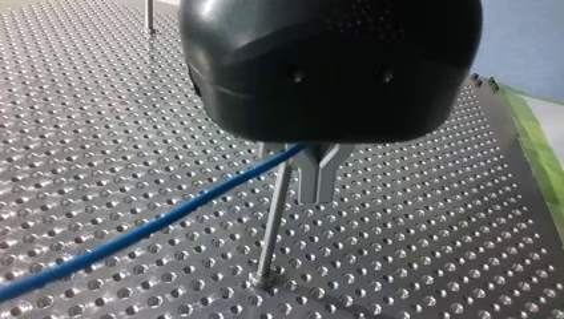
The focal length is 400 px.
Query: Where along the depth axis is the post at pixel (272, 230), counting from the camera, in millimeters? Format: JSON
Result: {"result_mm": 252}
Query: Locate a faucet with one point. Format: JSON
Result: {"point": null}
